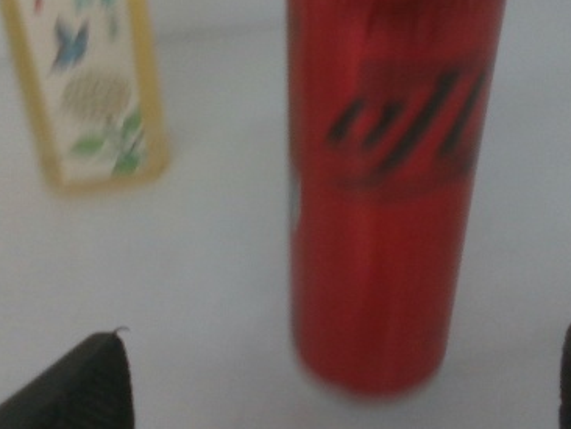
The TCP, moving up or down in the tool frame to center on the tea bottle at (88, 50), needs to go 2.3 centimetres up.
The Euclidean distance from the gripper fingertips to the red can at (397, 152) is 7.5 centimetres.
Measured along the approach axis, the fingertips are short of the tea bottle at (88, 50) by 20.1 centimetres.
